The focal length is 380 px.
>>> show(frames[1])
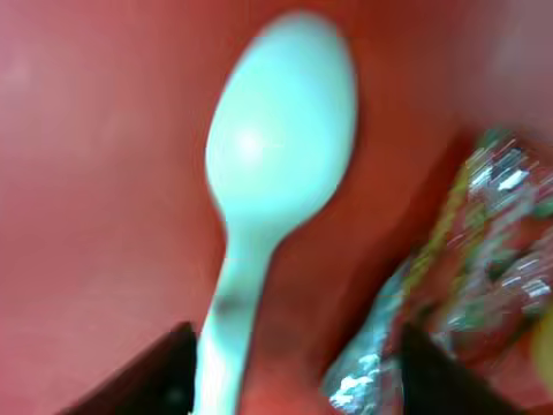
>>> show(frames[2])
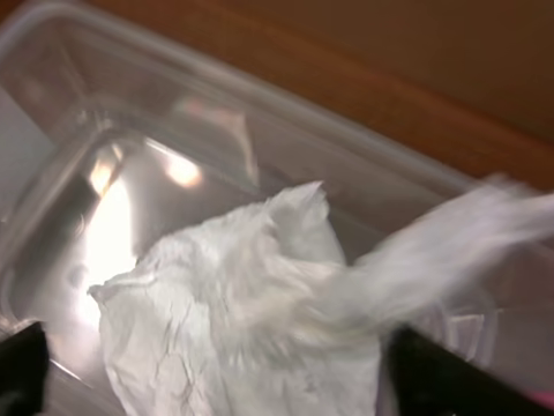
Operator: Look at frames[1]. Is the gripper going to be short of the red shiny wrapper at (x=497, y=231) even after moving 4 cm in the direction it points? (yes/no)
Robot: No
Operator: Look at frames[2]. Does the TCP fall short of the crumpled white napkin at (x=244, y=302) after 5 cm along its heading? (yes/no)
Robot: Yes
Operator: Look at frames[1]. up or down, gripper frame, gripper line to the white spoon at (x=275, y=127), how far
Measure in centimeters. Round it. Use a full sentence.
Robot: On the wrist cam picture, the white spoon at (x=275, y=127) is away from where the fingers aim, vertically, by 5 cm up.
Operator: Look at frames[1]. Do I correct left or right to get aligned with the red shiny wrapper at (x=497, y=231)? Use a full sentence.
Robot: With respect to the fingers, the red shiny wrapper at (x=497, y=231) is located on the right.
